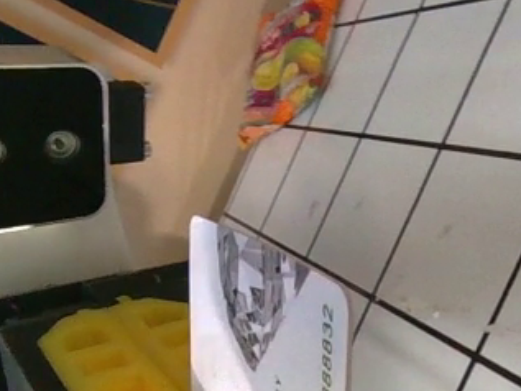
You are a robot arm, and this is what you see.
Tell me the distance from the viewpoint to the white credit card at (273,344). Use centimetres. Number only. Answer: 9.6
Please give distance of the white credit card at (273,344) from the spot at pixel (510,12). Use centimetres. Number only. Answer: 34.4
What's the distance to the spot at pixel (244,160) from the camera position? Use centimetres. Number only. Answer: 68.9
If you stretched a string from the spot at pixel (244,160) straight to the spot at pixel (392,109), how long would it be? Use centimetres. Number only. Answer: 25.8
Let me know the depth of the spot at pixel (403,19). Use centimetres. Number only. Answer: 49.7
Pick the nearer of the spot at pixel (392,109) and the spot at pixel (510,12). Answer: spot at pixel (510,12)
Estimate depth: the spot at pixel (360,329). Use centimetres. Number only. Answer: 38.1
